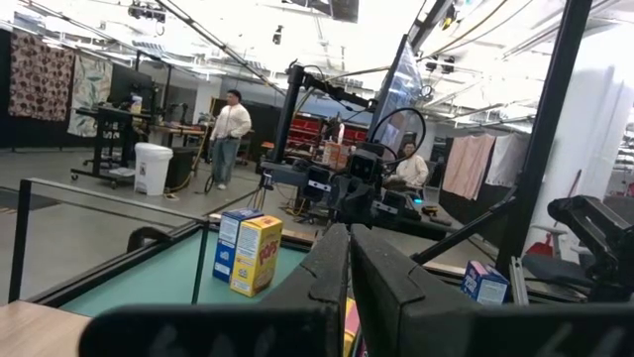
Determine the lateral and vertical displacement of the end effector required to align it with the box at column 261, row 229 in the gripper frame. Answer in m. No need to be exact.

Left: 0.11 m, then down: 0.19 m.

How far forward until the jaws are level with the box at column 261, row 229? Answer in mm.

365 mm.

